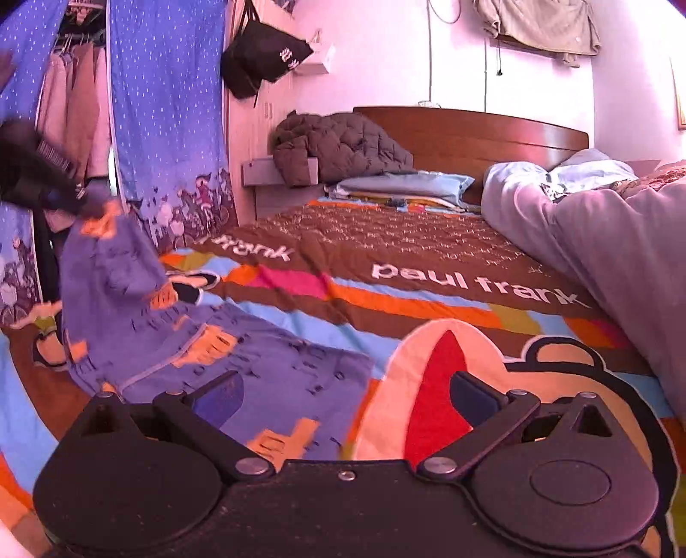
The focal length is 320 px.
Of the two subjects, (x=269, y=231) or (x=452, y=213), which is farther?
(x=452, y=213)

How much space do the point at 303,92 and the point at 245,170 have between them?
822 millimetres

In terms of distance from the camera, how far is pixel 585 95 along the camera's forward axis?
128.9cm

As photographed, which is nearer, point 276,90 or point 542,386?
point 542,386

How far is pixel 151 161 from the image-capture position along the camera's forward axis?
3.049ft

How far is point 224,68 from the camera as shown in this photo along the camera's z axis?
114.1 cm

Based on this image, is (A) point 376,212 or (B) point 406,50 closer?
(A) point 376,212

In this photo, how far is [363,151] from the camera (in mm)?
1612

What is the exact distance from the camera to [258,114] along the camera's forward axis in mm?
1563

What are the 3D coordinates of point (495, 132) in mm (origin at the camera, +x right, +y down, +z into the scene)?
(859, -948, 1552)

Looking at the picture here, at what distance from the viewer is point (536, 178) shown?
3.676 feet

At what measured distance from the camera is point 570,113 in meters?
1.389

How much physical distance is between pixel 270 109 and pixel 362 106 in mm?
577

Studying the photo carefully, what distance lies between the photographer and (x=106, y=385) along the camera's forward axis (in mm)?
237

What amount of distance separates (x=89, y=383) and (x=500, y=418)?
344 mm

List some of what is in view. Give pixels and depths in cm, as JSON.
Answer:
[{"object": "jacket", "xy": [339, 146], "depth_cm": 145.2}, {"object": "pants", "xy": [180, 344], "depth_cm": 31.2}, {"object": "bed", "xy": [429, 301], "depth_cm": 48.3}, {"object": "duvet", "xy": [600, 232], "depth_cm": 40.4}, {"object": "headboard", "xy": [472, 133], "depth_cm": 159.5}]

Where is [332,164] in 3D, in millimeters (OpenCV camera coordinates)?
(-74, -632, 1451)

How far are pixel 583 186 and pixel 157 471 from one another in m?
1.434
